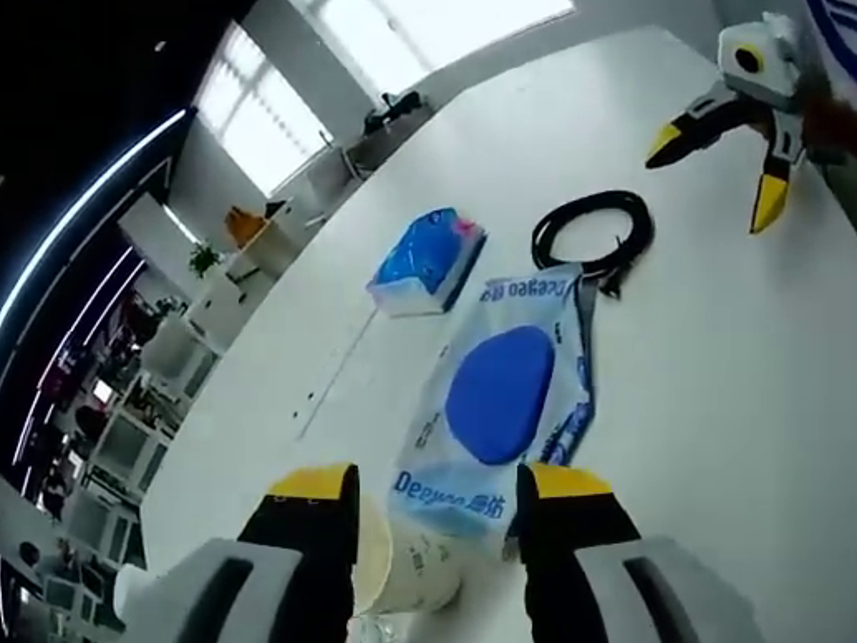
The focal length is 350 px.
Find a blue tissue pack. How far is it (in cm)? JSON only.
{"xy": [421, 275], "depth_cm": 37.9}
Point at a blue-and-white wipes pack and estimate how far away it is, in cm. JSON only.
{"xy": [506, 400], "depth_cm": 24.7}
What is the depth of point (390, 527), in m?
0.146
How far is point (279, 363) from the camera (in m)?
0.567
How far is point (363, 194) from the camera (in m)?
1.109
